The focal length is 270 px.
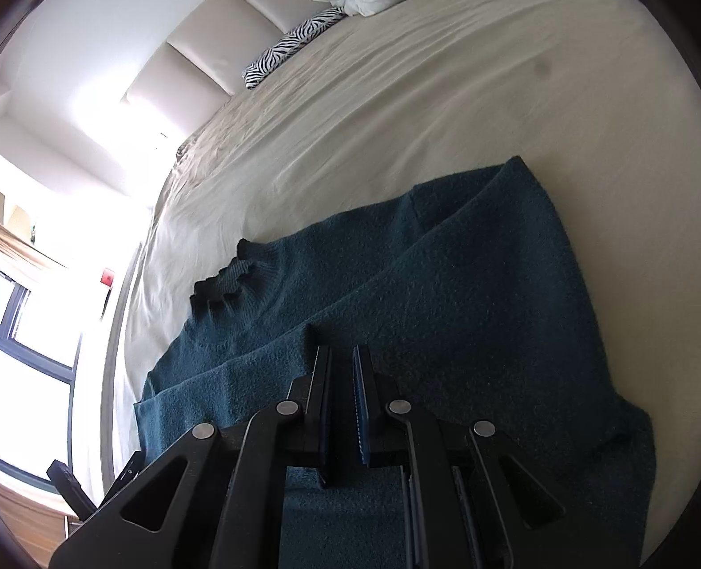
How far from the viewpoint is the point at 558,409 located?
82mm

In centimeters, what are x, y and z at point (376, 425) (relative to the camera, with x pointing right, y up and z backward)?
(0.8, -4.2, -7.3)

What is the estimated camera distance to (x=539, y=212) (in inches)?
4.57

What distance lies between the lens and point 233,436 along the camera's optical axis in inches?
2.60

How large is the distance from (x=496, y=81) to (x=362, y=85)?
20.5 cm

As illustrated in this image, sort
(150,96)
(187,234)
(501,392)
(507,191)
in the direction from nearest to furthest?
1. (501,392)
2. (507,191)
3. (187,234)
4. (150,96)

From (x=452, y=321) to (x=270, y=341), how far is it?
0.134 metres

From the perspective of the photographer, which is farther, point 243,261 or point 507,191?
point 243,261

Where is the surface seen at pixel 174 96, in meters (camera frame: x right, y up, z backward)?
(-0.974, 1.052, -1.007)

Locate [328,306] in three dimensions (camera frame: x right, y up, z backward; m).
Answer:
(-0.014, -0.014, -0.179)

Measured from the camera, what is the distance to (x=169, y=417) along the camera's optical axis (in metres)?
0.228

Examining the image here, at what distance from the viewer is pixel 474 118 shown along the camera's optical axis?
181 mm

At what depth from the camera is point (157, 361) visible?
30.2cm

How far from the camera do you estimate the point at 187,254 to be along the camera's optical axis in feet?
1.323

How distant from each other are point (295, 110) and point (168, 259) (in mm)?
405

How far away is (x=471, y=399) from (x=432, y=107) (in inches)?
9.70

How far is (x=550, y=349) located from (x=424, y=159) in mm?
166

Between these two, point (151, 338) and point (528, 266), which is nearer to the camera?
point (528, 266)

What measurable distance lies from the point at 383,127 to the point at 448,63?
0.132m

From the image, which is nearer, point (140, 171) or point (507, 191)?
point (507, 191)

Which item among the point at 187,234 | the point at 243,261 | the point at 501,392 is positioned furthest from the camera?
the point at 187,234

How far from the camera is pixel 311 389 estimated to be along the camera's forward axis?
0.092 metres

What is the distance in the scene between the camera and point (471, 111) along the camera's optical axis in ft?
0.609
